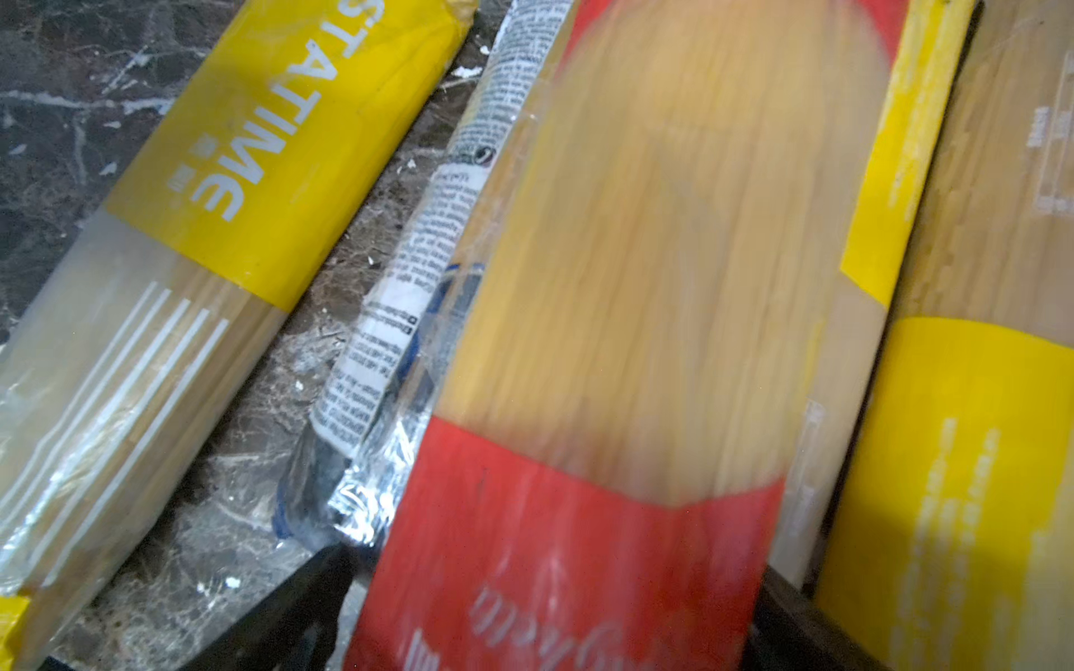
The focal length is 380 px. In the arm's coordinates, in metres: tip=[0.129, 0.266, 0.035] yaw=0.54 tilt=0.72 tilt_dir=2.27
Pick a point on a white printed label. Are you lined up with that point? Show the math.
White printed label: pixel (397, 301)
Where the gripper would land if it went straight down: (528, 562)
Offset right in the picture ~ -0.035 m
Offset up in the picture ~ 0.064 m
Picture right, in the arm's axes = (cos(yaw), sin(yaw)) = (cos(0.54), sin(0.54)) = (0.858, 0.514)
Picture up, in the arm's axes = (-sin(yaw), cos(yaw)) = (-0.514, 0.858)
Move = offset right * picture right + offset up * picture up = -0.035 * (0.858, 0.514) + 0.064 * (-0.514, 0.858) = (-0.063, 0.037) m
Goal = tip + move = (0.129, 0.266) + (-0.063, 0.037) = (0.066, 0.303) m
Distance to move = sqrt((-0.063)**2 + 0.037**2) = 0.073 m
Lined up (within 0.02 m)? 0.073 >= 0.02, so no
